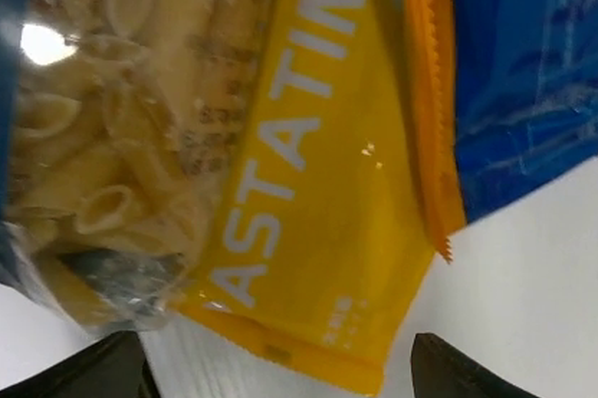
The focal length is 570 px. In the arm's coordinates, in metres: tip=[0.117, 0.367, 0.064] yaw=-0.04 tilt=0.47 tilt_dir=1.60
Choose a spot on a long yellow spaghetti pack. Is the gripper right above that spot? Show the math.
Long yellow spaghetti pack: at (319, 253)
Spot straight below the gripper: (281, 297)
Offset right in the picture: about 0.011 m
Offset up in the picture: about 0.013 m
Picture right, in the arm's axes = (cos(yaw), sin(yaw)) = (cos(-0.04), sin(-0.04)) = (0.999, -0.040)
Picture up, in the arm's axes = (-sin(yaw), cos(yaw)) = (0.040, 0.999)
Move = offset right * picture right + offset up * picture up = 0.011 * (0.999, -0.040) + 0.013 * (0.040, 0.999) = (0.012, 0.013) m
Target = tip + move = (0.117, 0.367) + (0.012, 0.013) = (0.129, 0.380) m
Length of the move = sqrt(0.012^2 + 0.013^2) = 0.018 m
Lined up (within 0.02 m)? 0.018 < 0.02, so yes
